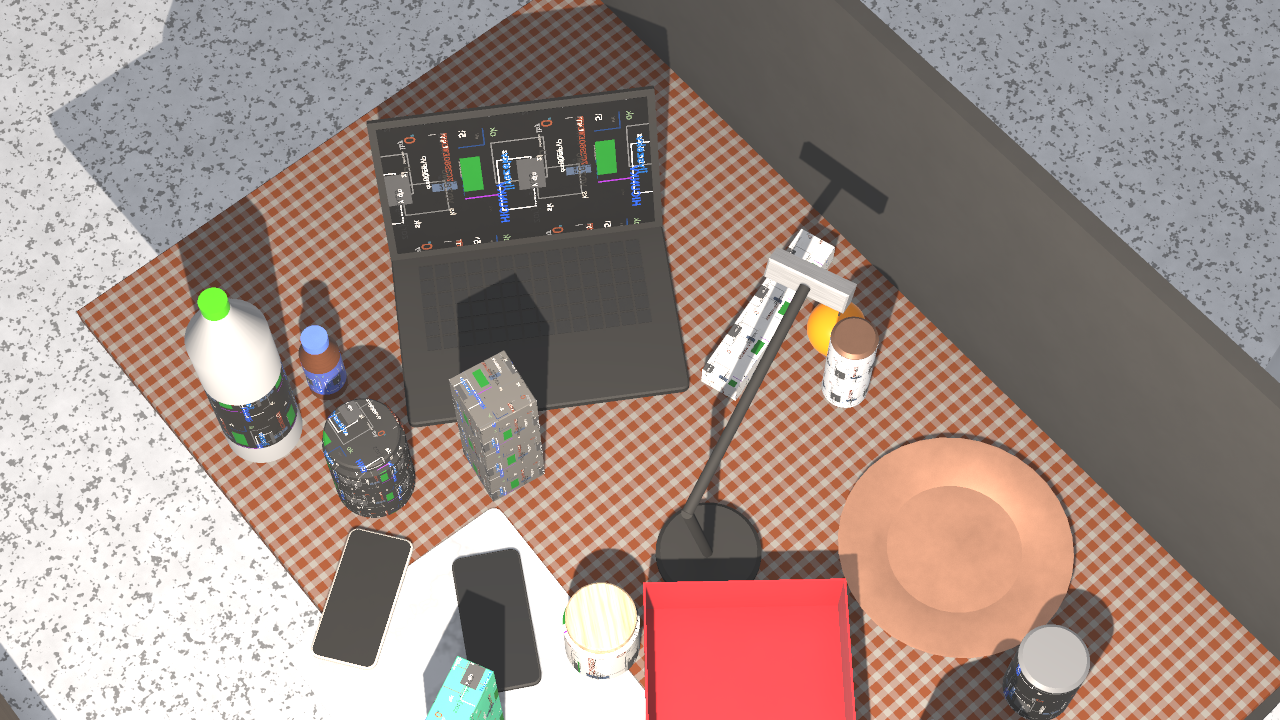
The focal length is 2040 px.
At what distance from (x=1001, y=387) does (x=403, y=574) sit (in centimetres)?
71.5

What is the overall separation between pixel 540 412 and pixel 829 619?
408mm

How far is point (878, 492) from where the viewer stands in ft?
7.489

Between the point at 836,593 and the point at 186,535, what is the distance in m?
1.275

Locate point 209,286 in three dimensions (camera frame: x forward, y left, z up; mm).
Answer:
(2413, 510, 87)

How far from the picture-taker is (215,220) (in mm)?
2453

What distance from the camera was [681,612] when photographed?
2227 mm

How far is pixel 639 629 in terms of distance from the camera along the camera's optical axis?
214.5cm

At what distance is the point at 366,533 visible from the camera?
2.263m

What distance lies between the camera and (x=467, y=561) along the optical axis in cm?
224.8

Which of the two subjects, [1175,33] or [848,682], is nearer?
[848,682]

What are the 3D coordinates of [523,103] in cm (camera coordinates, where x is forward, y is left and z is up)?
(229.2, 13.1, 28.9)

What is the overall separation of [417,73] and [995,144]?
1642 mm

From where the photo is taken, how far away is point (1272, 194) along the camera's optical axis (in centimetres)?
335.8

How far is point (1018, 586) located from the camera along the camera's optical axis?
2.239m

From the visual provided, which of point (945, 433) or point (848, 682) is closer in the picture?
point (848, 682)

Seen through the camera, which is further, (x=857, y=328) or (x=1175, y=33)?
(x=1175, y=33)
